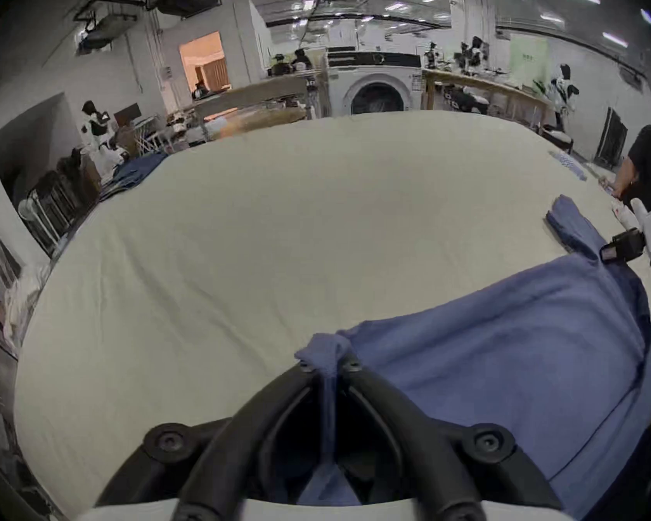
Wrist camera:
Operator: Calculate the distance from the surface at (425, 162) to the surface at (421, 374). Report lengths in inches. Tell me briefly.
Robot: I get 15.4 inches.
Operator: Which is closer: the surface at (364, 194), the surface at (283, 253)? Tell me briefly.
Robot: The surface at (283, 253) is closer.
Operator: camera to the surface at (421, 374) distance pls
Report lengths in inches. Tell me briefly.
Robot: About 6.2 inches.
